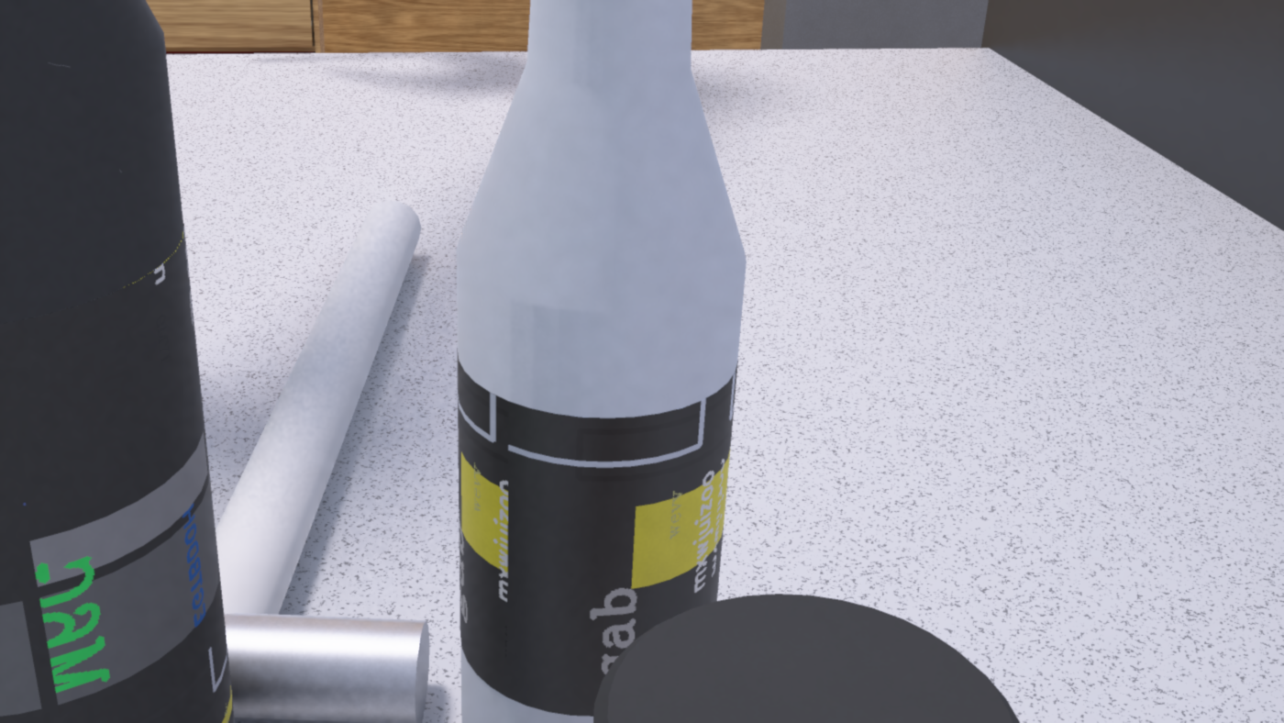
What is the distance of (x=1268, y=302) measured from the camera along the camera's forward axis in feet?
2.10

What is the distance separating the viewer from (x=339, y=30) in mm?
2685

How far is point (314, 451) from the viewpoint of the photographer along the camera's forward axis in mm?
445

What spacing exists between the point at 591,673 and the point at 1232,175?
58.1 centimetres

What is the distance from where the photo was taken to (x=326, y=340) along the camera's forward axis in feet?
1.66

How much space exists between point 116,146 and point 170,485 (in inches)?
2.62

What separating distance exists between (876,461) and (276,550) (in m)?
0.21

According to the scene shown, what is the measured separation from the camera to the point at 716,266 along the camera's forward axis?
28.1 centimetres

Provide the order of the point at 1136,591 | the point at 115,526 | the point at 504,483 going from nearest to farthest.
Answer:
1. the point at 115,526
2. the point at 504,483
3. the point at 1136,591

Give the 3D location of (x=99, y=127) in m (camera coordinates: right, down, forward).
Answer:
(-0.086, -0.037, 0.229)

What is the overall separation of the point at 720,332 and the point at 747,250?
1.257 ft

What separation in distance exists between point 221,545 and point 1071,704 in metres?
0.23

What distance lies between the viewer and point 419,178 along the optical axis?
73.2cm

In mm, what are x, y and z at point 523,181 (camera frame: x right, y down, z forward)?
(-23, -34, 274)

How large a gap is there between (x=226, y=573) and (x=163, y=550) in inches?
4.57

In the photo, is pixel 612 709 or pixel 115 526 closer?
pixel 612 709

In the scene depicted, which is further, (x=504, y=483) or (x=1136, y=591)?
(x=1136, y=591)

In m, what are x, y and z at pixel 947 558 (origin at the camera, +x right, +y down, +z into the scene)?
(0.096, 0.061, 0.448)

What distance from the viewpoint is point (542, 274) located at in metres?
0.27

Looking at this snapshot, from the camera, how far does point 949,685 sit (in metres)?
0.21

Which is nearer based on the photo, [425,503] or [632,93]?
[632,93]

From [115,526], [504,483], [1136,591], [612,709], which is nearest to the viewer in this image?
[612,709]

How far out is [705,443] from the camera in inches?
11.68
